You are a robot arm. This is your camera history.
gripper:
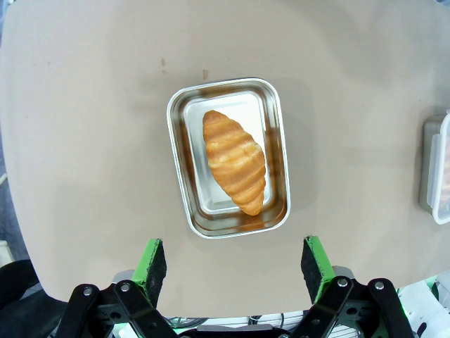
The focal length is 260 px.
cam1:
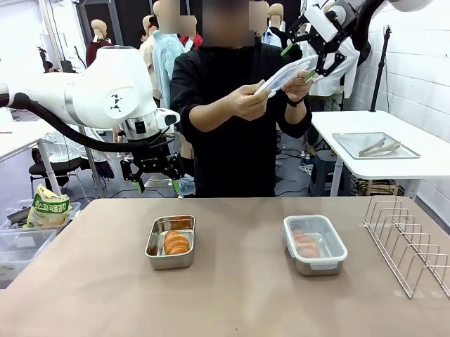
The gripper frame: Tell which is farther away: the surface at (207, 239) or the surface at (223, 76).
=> Between the surface at (207, 239) and the surface at (223, 76), the object deeper in the scene is the surface at (207, 239).
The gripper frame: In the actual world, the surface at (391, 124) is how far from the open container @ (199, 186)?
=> The vector from the surface at (391, 124) to the open container @ (199, 186) has a length of 30.7 cm.
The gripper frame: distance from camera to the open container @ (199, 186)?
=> From the lens, the open container @ (199, 186) is about 35.0 cm away.
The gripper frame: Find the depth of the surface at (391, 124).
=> Relative to the camera, the surface at (391, 124) sits at a depth of 33.0 cm.
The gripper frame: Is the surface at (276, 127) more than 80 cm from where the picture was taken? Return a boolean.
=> false
